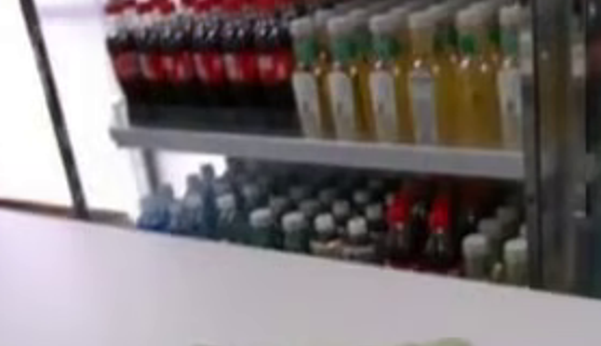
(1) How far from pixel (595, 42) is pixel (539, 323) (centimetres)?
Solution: Approximately 57.2 cm
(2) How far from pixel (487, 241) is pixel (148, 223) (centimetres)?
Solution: Approximately 73.8 cm
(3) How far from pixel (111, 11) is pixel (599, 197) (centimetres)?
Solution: Approximately 97.8 cm
